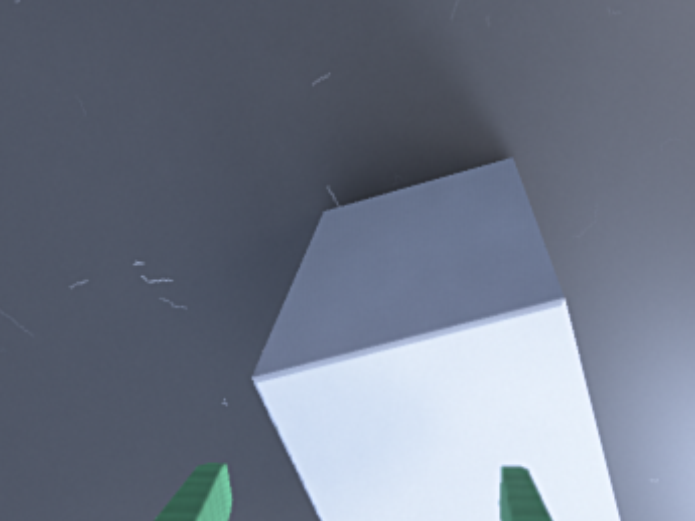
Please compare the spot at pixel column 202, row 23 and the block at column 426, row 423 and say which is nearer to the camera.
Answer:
the block at column 426, row 423
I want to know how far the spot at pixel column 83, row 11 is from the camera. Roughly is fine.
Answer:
19cm
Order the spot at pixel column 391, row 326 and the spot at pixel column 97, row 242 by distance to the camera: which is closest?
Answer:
the spot at pixel column 391, row 326
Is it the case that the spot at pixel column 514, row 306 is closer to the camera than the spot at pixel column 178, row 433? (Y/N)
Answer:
Y
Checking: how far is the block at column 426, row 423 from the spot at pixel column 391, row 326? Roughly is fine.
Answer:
2cm
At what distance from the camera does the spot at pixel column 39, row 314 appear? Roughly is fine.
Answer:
23cm
